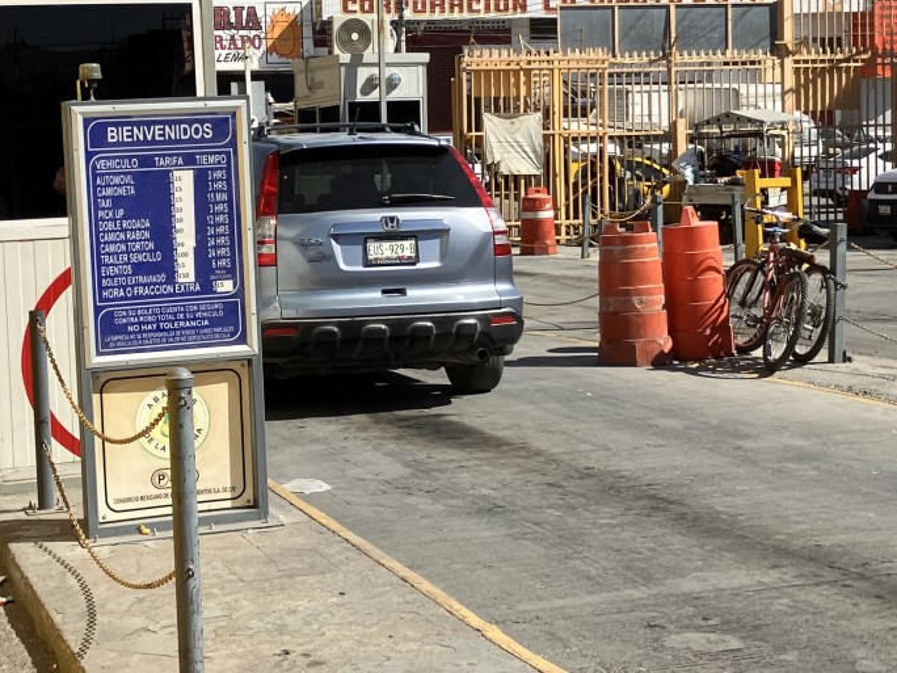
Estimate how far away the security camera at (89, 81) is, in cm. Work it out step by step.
Edges: (92, 62), (88, 100)
Actual size ≈ 16.9 cm
Apparent size = √((92 - 88)² + (100 - 62)²) = 38 px
Focal length ≈ 1550 px
Distance from the camera = focal length × actual size / apparent size = 1550 × 16.9 / 38 = 689.3 cm
